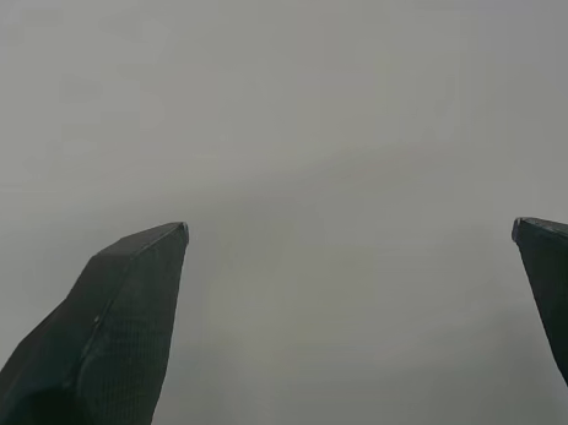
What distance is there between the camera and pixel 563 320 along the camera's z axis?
8.1cm

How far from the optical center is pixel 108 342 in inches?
2.53

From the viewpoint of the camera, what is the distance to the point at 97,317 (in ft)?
0.208

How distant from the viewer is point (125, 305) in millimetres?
70

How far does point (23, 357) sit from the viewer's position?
2.37 inches

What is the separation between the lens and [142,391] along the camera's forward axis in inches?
2.90

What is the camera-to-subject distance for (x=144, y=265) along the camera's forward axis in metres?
0.078

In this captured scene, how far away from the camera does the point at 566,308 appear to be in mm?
79

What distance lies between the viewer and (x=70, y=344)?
0.060m
